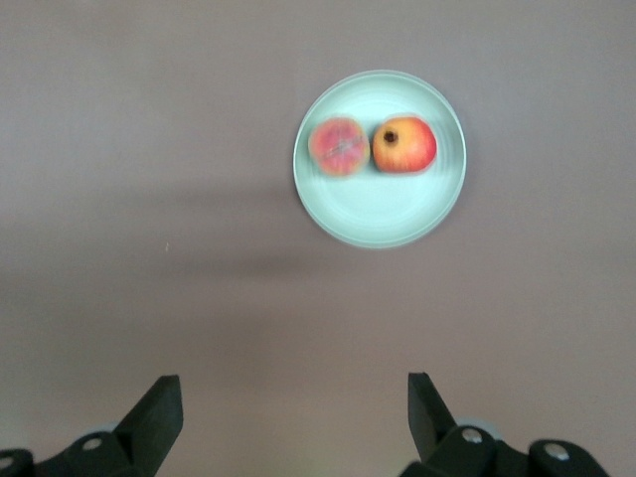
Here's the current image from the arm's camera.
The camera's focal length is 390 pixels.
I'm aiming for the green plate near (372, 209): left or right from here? Right
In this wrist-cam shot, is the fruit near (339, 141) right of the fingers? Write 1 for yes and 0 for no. 1
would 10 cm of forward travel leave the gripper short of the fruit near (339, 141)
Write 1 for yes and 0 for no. 1
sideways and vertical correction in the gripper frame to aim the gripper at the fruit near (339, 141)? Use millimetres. 36 mm to the right, 141 mm up
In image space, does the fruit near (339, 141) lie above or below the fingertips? Above
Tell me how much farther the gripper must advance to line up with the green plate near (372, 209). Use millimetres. Roughly 384 mm
